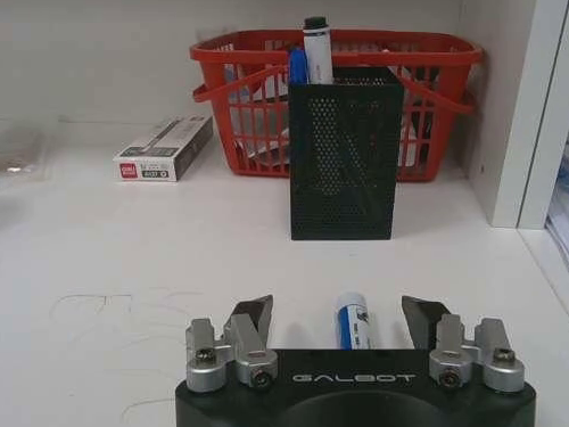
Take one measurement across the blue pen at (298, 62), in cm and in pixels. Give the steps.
Real size ≈ 2.0 cm
Endpoints: (298, 48), (298, 83)
Size in the image = 83 − 48 = 35 px
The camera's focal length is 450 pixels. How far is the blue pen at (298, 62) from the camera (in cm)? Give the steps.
Distance from the camera = focal length × real size / size in the image = 450 × 2.0 / 35 = 25.7 cm
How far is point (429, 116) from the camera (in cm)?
37.1
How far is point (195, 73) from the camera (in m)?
0.546
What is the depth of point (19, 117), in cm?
59.5
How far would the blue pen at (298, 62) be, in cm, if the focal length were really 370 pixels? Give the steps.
Distance from the camera = focal length × real size / size in the image = 370 × 2.0 / 35 = 21.1 cm
